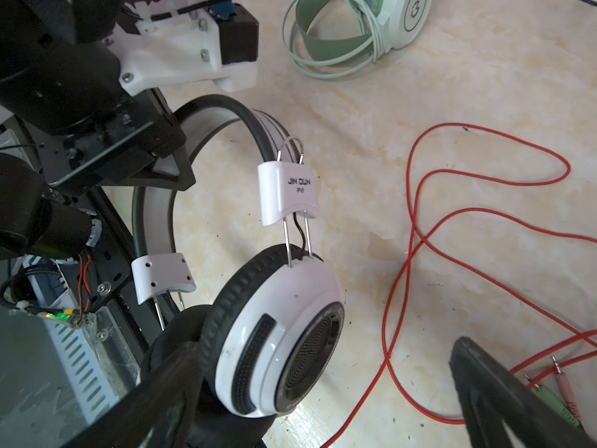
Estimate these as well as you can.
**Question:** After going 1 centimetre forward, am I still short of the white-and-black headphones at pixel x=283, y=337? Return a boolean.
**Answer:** True

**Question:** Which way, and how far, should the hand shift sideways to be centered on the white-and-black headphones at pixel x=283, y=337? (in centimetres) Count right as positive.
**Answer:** -2.0

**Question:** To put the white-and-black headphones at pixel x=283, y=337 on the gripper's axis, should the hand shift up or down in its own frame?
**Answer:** down

